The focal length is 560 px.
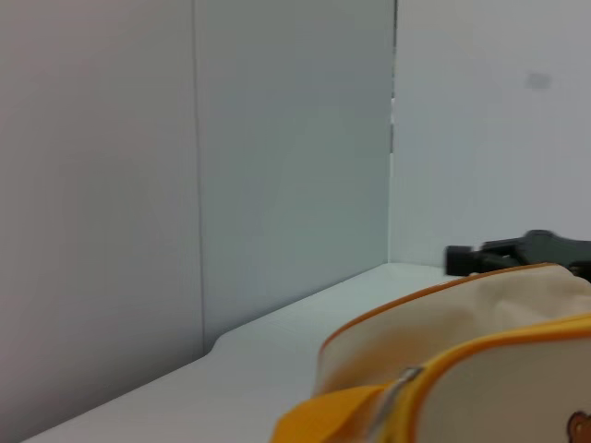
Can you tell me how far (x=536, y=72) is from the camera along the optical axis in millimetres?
752

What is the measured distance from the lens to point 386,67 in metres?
0.823

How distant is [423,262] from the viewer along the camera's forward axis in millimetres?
868

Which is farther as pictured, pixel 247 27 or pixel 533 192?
pixel 533 192

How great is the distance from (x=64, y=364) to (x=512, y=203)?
2.021 ft

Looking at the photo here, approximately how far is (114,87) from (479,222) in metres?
0.563

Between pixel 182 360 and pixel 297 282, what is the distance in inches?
7.83

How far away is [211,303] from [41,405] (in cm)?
19.0

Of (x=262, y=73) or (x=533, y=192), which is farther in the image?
(x=533, y=192)

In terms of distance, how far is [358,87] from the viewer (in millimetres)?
768

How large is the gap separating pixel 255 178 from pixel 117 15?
221 mm

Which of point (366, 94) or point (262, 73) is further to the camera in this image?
point (366, 94)

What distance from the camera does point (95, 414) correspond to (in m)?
0.422

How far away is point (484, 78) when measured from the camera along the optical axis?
0.784 meters

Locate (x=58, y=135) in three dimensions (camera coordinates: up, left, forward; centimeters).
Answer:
(6.6, 16.9, 41.7)

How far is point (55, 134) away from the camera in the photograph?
415 mm

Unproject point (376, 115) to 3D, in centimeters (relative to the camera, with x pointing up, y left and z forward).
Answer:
(15.7, -12.6, 81.5)

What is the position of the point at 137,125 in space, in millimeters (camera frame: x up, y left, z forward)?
(83, 127, 473)

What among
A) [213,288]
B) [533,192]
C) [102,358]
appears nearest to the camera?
[102,358]

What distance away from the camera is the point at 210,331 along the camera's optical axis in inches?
22.53

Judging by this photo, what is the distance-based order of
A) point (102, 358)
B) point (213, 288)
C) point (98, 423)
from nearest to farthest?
point (98, 423)
point (102, 358)
point (213, 288)

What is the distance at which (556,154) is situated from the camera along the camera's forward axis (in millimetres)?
756

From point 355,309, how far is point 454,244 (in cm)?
25.9
